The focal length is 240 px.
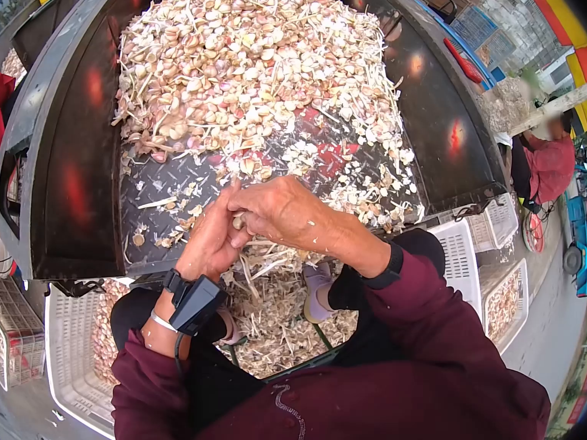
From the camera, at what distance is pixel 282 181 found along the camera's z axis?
238 millimetres

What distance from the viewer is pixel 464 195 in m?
0.387

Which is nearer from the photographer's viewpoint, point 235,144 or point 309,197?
point 309,197

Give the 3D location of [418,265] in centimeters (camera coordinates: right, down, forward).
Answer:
(15.7, 5.6, 26.2)

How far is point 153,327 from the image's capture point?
0.227m

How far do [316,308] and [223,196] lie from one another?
0.516m

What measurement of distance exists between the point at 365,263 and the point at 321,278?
1.567ft

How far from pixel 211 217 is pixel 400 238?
285 mm

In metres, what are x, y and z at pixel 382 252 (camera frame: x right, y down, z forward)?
(0.103, 0.037, 0.257)

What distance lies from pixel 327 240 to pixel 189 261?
0.530 feet

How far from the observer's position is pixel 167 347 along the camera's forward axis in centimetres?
21.7

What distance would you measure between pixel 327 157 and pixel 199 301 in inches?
14.66

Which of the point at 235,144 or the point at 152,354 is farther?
the point at 235,144

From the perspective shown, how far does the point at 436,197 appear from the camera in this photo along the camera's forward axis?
0.465 m

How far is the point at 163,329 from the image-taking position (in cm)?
22.7

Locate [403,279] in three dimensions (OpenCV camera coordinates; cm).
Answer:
(12.8, 6.8, 24.5)

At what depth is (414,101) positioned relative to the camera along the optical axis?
453 millimetres

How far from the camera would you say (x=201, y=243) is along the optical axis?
0.263 m

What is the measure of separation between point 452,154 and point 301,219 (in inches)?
15.17

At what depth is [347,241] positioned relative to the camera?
246 mm
